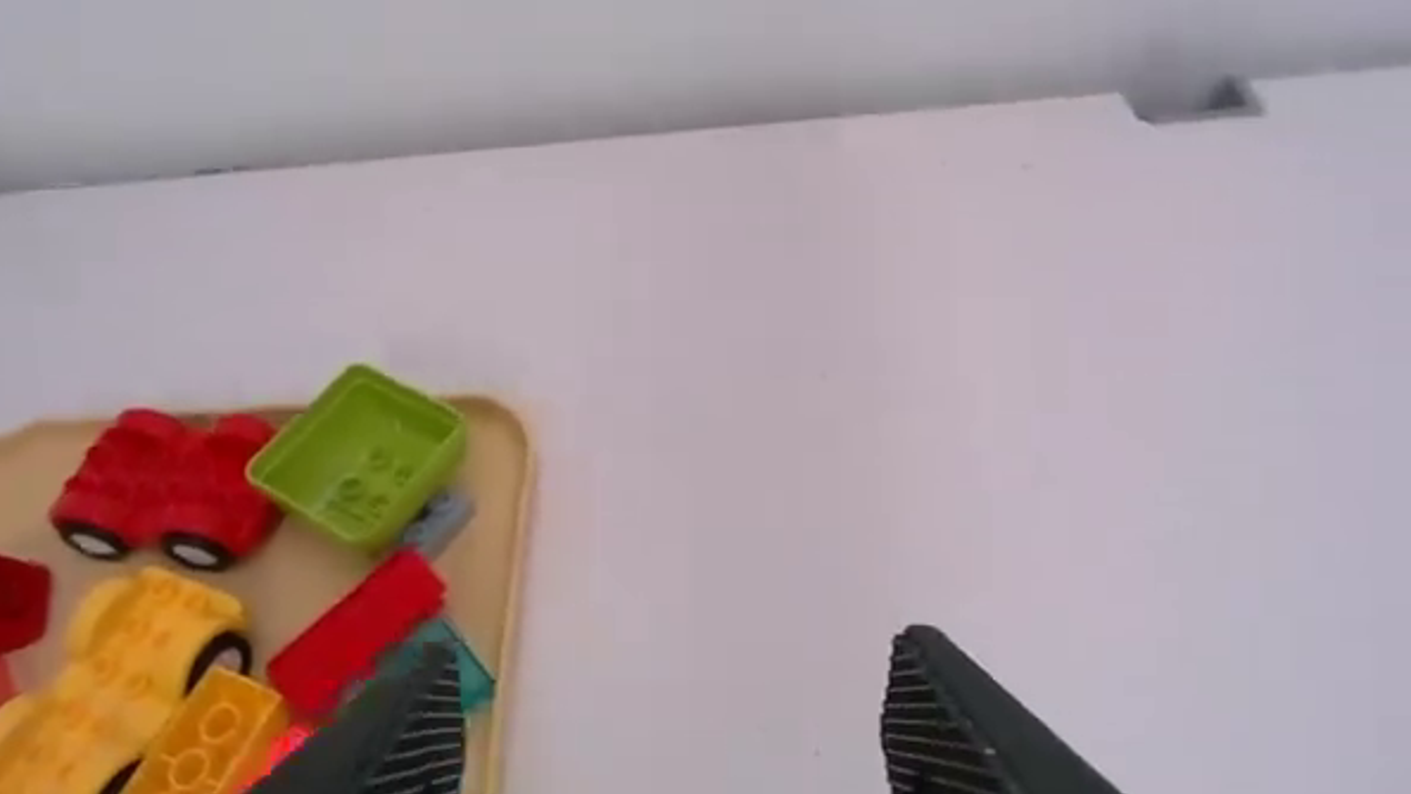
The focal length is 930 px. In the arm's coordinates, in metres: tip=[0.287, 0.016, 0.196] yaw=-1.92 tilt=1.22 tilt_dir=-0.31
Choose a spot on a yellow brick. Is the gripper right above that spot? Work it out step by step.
Yellow brick: at (195, 769)
Where the gripper would land: below the picture
Gap right in the picture ≈ -0.186 m
Gap up in the picture ≈ 0.070 m
Picture right, in the arm's axes = (cos(yaw), sin(yaw)) = (cos(-1.92), sin(-1.92)) = (-0.342, -0.940)
Picture up, in the arm's axes = (-sin(yaw), cos(yaw)) = (0.940, -0.342)
Move = gap right × picture right + gap up × picture up = -0.186 × (-0.342, -0.940) + 0.070 × (0.940, -0.342) = (0.129, 0.151) m
New position = tip + move = (0.287, 0.016) + (0.129, 0.151) = (0.416, 0.167) m
Distance to move = √(0.129² + 0.151²) = 0.199 m
Lined up (within 0.02 m)? 0.199 ≥ 0.02, so no
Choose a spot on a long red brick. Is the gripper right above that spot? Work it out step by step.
Long red brick: at (359, 635)
Where the gripper would land: below the picture
Gap right in the picture ≈ -0.134 m
Gap up in the picture ≈ 0.110 m
Picture right, in the arm's axes = (cos(yaw), sin(yaw)) = (cos(-1.92), sin(-1.92)) = (-0.342, -0.940)
Picture up, in the arm's axes = (-sin(yaw), cos(yaw)) = (0.940, -0.342)
Move = gap right × picture right + gap up × picture up = -0.134 × (-0.342, -0.940) + 0.110 × (0.940, -0.342) = (0.149, 0.088) m
New position = tip + move = (0.287, 0.016) + (0.149, 0.088) = (0.436, 0.104) m
Distance to move = √(0.149² + 0.088²) = 0.173 m
Lined up (within 0.02 m)? 0.173 ≥ 0.02, so no
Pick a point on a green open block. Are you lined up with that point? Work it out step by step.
Green open block: at (362, 452)
Where the gripper would land: below the picture
Gap right in the picture ≈ -0.149 m
Gap up in the picture ≈ 0.187 m
Picture right, in the arm's axes = (cos(yaw), sin(yaw)) = (cos(-1.92), sin(-1.92)) = (-0.342, -0.940)
Picture up, in the arm's axes = (-sin(yaw), cos(yaw)) = (0.940, -0.342)
Move = gap right × picture right + gap up × picture up = -0.149 × (-0.342, -0.940) + 0.187 × (0.940, -0.342) = (0.227, 0.076) m
New position = tip + move = (0.287, 0.016) + (0.227, 0.076) = (0.514, 0.092) m
Distance to move = √(0.227² + 0.076²) = 0.239 m
Lined up (within 0.02 m)? 0.239 ≥ 0.02, so no
